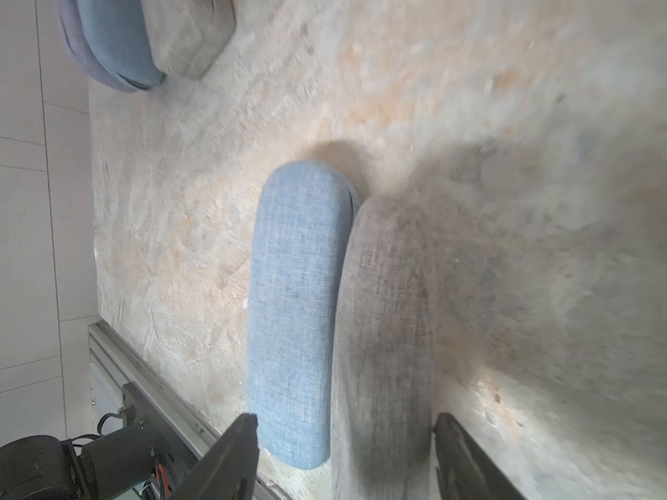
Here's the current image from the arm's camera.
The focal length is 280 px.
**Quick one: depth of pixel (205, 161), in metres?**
The depth is 0.266 metres.

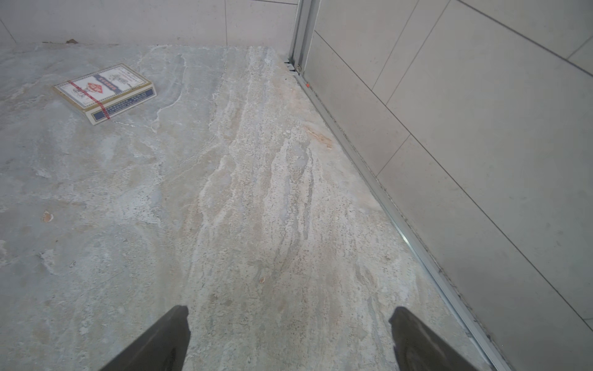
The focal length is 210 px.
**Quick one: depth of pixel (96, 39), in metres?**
The depth is 0.346 metres.

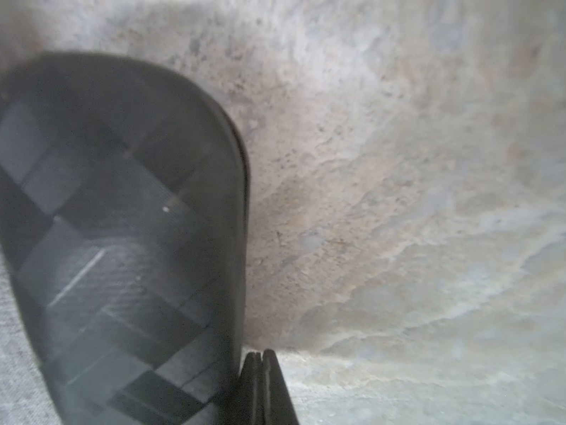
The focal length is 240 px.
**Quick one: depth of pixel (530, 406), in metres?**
The depth is 0.106 metres.

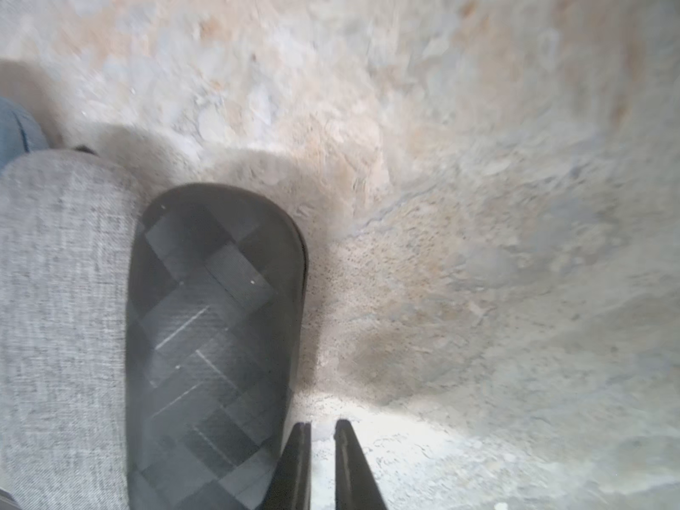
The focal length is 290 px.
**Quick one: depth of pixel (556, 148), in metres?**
The depth is 0.099 metres.

